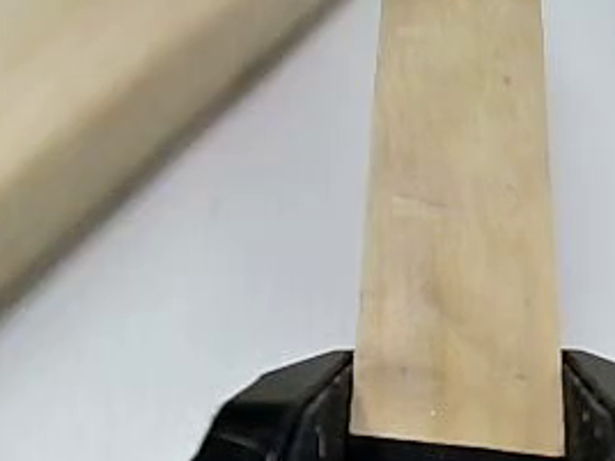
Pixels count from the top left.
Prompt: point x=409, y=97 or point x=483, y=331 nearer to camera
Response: point x=483, y=331

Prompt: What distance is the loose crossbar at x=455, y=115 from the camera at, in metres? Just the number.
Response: 0.115

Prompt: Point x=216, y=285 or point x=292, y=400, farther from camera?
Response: point x=216, y=285

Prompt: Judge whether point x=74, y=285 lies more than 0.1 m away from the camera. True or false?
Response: true

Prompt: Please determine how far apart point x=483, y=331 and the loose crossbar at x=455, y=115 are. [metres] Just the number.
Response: 0.039

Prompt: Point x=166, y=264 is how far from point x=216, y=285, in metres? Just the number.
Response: 0.011

